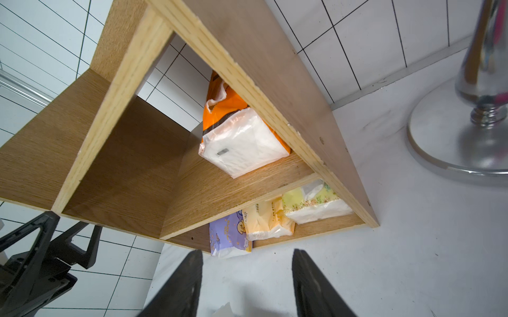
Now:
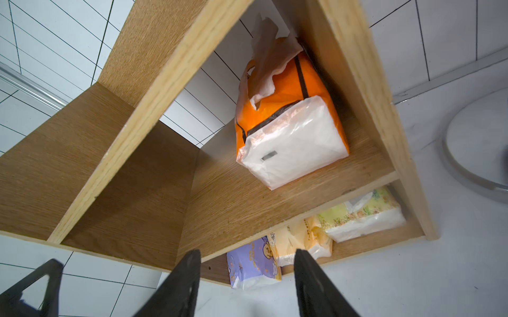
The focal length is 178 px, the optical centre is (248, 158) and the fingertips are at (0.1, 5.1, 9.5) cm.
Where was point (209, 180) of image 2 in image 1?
[193, 163]
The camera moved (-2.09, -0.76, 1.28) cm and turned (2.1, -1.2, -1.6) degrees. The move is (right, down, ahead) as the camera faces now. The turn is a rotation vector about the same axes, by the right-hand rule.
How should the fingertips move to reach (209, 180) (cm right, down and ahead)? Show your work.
Same point in image 1: (193, 163)
Lens distortion: small, but non-square pixels can throw off triangulation
Depth by eye ≈ 34.6 cm
Right of the camera ≈ -7.7 cm
Down from the camera ≈ 4.0 cm
From the fingertips = (right, down, depth) − fingertips = (-7.7, 4.0, 34.6) − (0.1, 5.1, 9.5) = (-7.8, -1.1, 25.1) cm
Is that point where the fingertips would close? no
